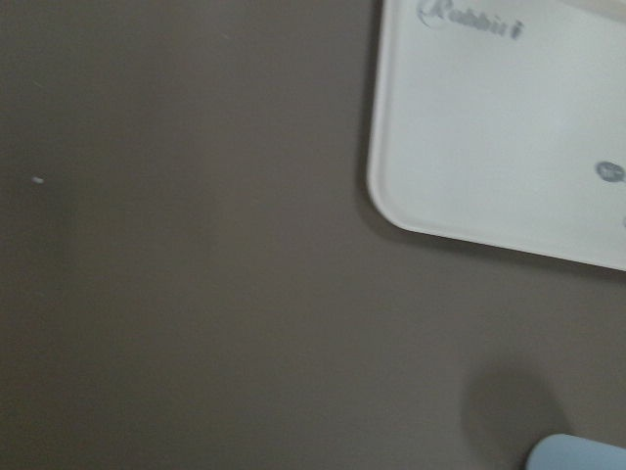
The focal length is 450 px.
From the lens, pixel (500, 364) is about 33.3 cm away.
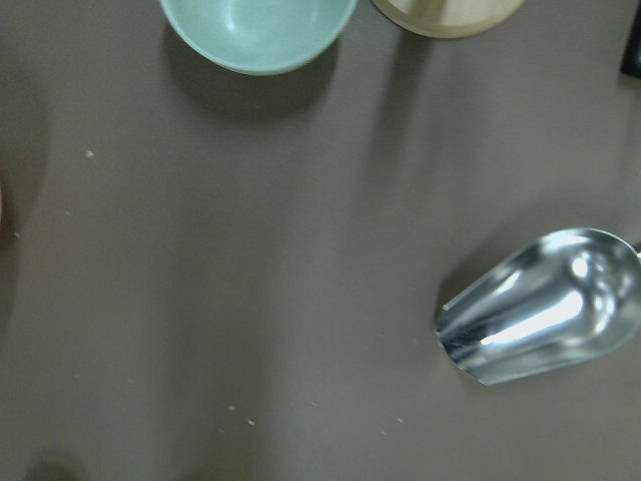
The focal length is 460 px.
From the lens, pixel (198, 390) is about 36.3 cm away.
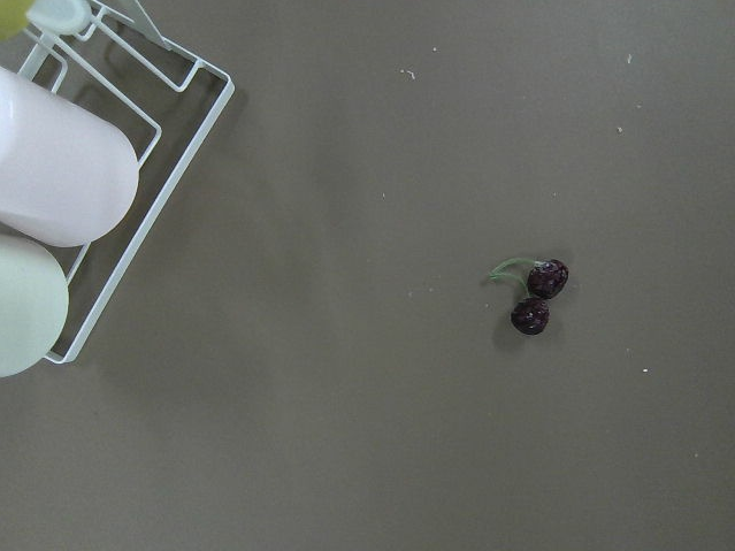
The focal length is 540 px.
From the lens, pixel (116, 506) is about 36.0 cm away.
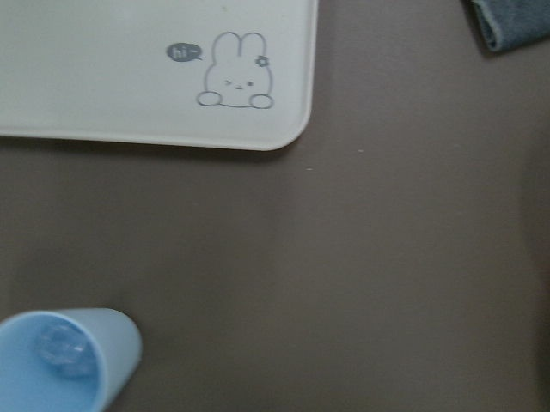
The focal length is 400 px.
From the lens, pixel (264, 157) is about 31.0 cm away.
